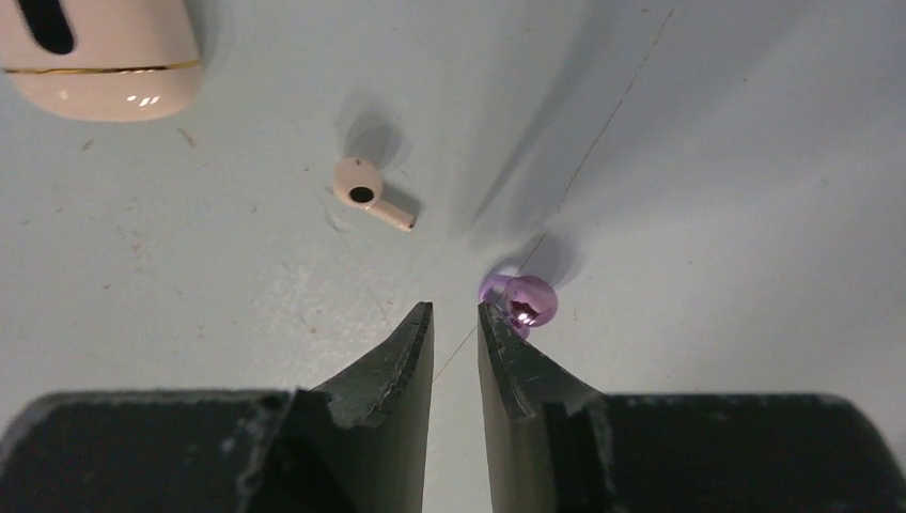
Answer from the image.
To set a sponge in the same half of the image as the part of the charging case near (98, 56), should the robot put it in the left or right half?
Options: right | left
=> left
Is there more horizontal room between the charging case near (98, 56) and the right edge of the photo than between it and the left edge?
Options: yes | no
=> yes
